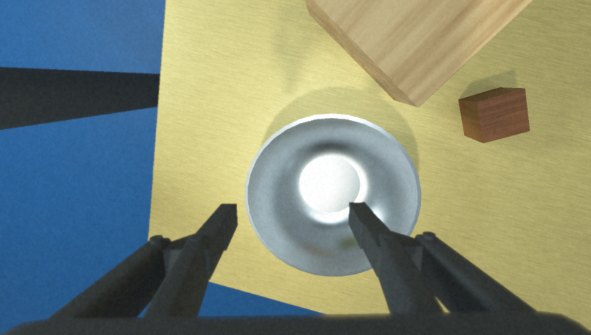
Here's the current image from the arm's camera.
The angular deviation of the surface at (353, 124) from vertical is 24°.
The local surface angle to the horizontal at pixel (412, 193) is 72°.
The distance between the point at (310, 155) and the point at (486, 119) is 153 millimetres.
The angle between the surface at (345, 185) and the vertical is 90°.
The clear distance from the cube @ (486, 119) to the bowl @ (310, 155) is 60 millimetres.
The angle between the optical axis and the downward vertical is 18°.
